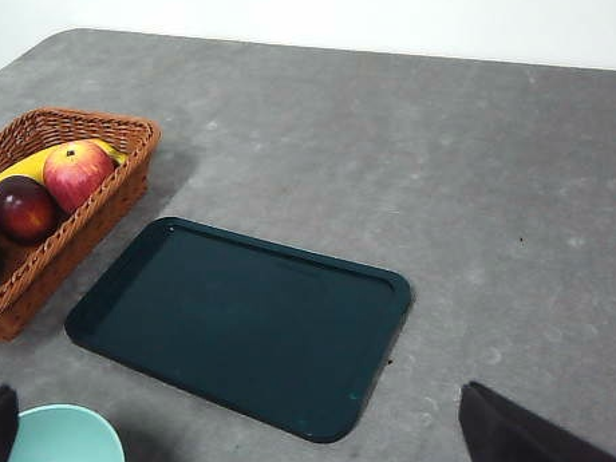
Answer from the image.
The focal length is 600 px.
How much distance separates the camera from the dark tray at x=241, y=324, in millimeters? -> 493 millimeters
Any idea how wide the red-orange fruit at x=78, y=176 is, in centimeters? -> 6.5 centimeters
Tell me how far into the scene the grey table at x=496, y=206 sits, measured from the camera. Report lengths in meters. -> 0.541 meters
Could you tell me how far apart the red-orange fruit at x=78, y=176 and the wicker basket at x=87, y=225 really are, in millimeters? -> 51 millimeters
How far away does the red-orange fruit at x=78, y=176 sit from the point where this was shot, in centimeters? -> 57.6 centimeters
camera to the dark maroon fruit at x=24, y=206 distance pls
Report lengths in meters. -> 0.571 meters
